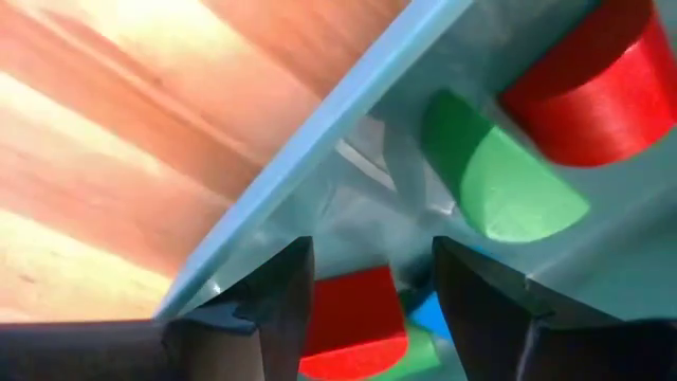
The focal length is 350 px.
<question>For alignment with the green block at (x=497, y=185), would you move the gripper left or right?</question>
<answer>Right.</answer>
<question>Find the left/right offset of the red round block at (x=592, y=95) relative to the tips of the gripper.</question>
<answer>0.051 metres right.</answer>
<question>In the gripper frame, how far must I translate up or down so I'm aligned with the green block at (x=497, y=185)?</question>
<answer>0.027 metres up.</answer>
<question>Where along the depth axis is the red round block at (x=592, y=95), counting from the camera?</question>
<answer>About 0.085 metres.</answer>
